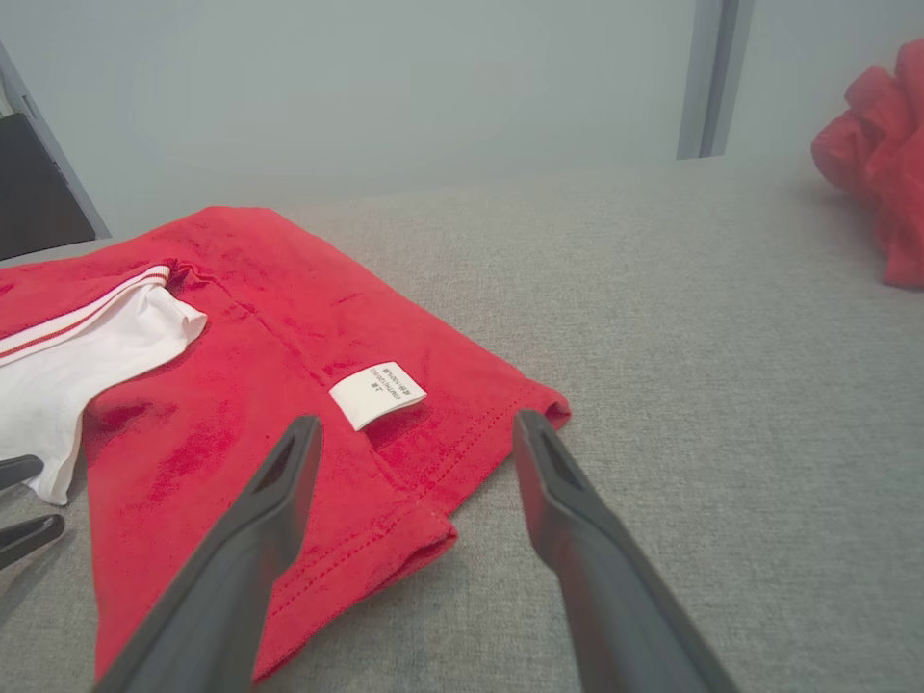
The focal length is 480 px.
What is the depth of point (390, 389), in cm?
18.1
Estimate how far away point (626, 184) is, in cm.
34.7
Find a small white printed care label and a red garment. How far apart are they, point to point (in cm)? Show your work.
Small white printed care label: pixel (378, 391), depth: about 18.0 cm
Red garment: pixel (922, 150), depth: about 19.9 cm
Gap across the image: about 26.4 cm
Depth gap = 19.9 - 18.0 = 1.9 cm
Straight-line distance = sqrt(gap across the image^2 + depth gap^2) = sqrt(26.4^2 + 1.9^2) = 26.5 cm
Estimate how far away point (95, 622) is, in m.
0.164
